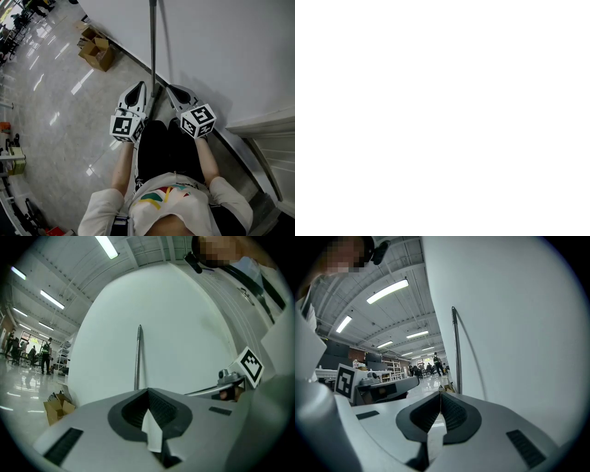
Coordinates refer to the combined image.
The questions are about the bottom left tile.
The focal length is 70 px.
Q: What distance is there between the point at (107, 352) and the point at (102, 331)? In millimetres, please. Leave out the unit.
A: 232
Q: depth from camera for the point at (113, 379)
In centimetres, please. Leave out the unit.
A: 39.3
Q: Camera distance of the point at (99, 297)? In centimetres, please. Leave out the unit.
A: 89.1
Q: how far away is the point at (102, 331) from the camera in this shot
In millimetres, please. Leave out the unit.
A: 532
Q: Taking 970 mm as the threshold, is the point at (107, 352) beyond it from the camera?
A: No.
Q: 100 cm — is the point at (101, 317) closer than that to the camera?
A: Yes.
